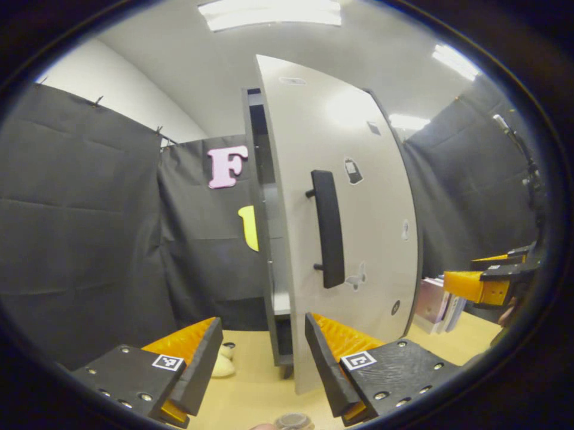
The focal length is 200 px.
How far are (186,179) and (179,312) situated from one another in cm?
91.0

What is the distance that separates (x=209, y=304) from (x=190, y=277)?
210 millimetres

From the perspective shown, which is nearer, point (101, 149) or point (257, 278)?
point (101, 149)

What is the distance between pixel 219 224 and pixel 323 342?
3.198ft

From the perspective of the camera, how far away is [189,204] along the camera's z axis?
96.7 centimetres

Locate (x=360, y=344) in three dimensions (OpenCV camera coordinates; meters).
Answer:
(0.049, 0.087, 0.084)

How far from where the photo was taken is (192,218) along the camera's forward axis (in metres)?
0.956

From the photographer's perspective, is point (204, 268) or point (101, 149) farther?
point (204, 268)

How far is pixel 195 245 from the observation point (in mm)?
934

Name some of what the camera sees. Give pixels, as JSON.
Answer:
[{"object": "wooden table", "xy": [258, 388]}, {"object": "cabinet door", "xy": [353, 239]}]

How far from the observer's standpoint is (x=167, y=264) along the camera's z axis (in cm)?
88.6

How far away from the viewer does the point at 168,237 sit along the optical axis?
905mm

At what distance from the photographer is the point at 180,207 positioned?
3.121ft

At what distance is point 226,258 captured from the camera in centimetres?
95.8

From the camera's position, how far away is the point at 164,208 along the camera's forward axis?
36.46 inches

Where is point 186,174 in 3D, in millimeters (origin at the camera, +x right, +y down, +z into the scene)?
(-583, -277, 995)

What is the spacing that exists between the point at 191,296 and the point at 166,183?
773 millimetres
